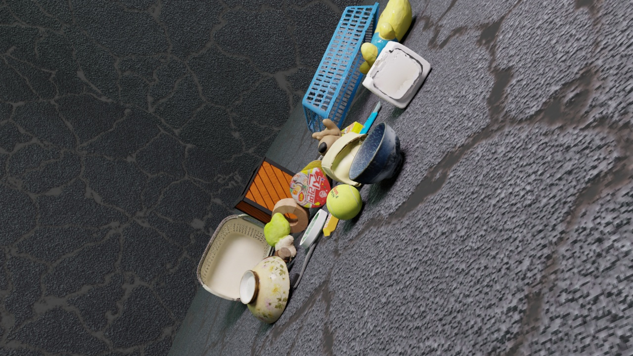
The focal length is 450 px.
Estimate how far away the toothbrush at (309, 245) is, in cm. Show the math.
Opposite edges: (324, 210), (292, 288)
Actual size parallel to the image plane ≈ 18.1 cm
Apparent size = sqrt((324 - 292)^2 + (288 - 210)^2) = 84 px
Distance = focal length * actual size / apparent size = 450 * 18.1 / 84 = 97.0 cm
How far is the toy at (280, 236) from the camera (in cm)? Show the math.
Opposite edges: (274, 213), (287, 260)
Actual size parallel to the image plane ≈ 12.0 cm
Apparent size = sqrt((287 - 274)^2 + (260 - 213)^2) = 49 px
Distance = focal length * actual size / apparent size = 450 * 12.0 / 49 = 110.2 cm
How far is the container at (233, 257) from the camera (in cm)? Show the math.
Opposite edges: (258, 220), (208, 292)
Actual size parallel to the image plane ≈ 26.0 cm
Apparent size = sqrt((258 - 208)^2 + (292 - 220)^2) = 88 px
Distance = focal length * actual size / apparent size = 450 * 26.0 / 88 = 133.0 cm
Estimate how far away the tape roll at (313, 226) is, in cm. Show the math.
Opposite edges: (324, 210), (303, 247)
Actual size parallel to the image plane ≈ 9.5 cm
Apparent size = sqrt((324 - 303)^2 + (247 - 210)^2) = 43 px
Distance = focal length * actual size / apparent size = 450 * 9.5 / 43 = 99.4 cm
